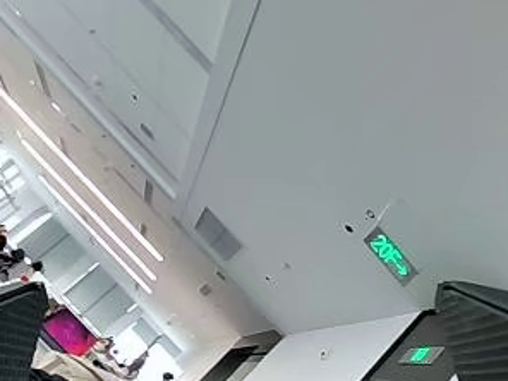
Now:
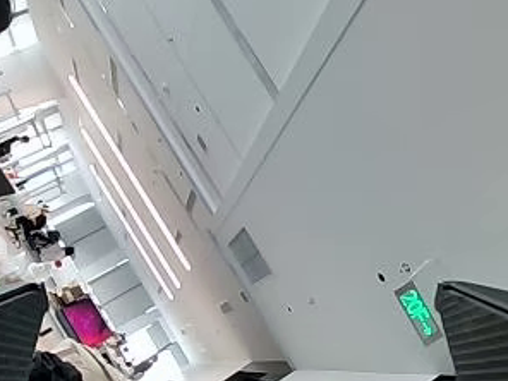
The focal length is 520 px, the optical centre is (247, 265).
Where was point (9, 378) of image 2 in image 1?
on the gripper
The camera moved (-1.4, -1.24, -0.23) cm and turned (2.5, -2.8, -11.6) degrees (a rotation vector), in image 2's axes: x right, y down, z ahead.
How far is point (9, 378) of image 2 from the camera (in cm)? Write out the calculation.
Match in image 1: it moves with the camera, so can't triangulate
Depth ≈ 9.1 cm
